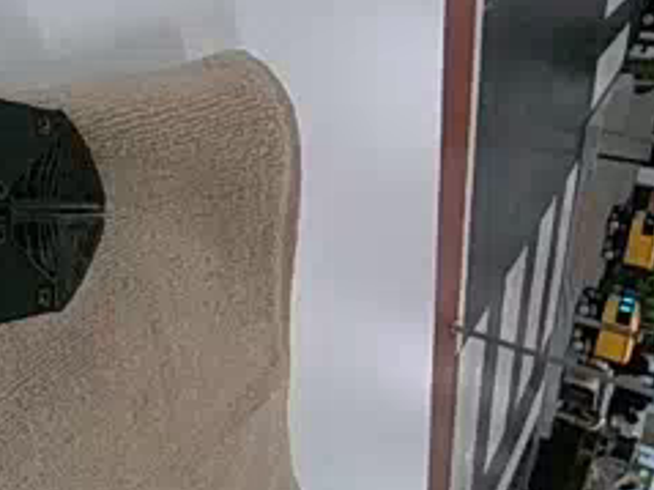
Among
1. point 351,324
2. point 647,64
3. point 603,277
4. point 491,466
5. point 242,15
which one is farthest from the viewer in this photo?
point 603,277

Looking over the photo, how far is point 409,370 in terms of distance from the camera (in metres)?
0.559

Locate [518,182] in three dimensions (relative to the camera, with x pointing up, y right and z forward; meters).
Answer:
(0.461, 1.378, 4.326)

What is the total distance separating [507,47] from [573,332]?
5.742 meters

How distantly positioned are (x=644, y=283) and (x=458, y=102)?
8.556 m

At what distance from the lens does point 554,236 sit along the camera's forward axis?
5935 mm

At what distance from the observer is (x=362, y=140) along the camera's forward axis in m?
0.381

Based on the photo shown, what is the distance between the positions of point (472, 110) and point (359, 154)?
292.0 cm

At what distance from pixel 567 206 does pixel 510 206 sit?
7.549 ft

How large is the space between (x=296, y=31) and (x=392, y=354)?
12.03 inches

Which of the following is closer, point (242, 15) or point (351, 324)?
point (242, 15)

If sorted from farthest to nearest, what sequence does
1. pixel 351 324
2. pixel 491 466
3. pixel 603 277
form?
1. pixel 603 277
2. pixel 491 466
3. pixel 351 324

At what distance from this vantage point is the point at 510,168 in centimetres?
405.1

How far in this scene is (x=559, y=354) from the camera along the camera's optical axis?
797.7 cm

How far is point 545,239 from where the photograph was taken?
5.609 metres

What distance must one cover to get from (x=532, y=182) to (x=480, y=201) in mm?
1241

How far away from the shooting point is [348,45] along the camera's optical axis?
33.9 centimetres

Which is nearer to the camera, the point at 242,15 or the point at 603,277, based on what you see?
the point at 242,15

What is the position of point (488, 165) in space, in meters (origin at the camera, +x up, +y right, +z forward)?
(0.485, 0.971, 3.607)

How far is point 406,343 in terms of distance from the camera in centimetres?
53.7

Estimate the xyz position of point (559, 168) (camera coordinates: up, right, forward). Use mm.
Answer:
(710, 2124, 5485)

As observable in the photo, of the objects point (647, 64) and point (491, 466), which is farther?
point (647, 64)

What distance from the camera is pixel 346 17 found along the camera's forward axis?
1.082 ft
